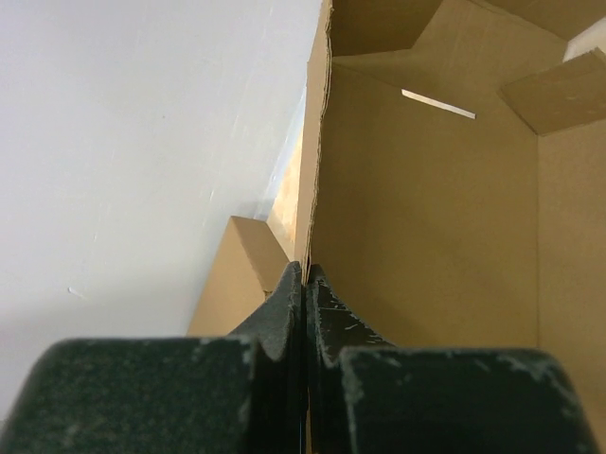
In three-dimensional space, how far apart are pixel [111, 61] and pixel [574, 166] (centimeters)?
about 49.3 centimeters
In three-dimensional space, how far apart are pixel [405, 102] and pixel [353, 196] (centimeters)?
about 6.8 centimeters
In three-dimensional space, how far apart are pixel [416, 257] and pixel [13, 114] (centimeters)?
about 48.5 centimeters
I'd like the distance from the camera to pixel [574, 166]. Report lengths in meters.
about 0.236 meters
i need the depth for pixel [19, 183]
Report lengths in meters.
about 0.461 meters
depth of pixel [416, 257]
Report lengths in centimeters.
about 21.3 centimeters
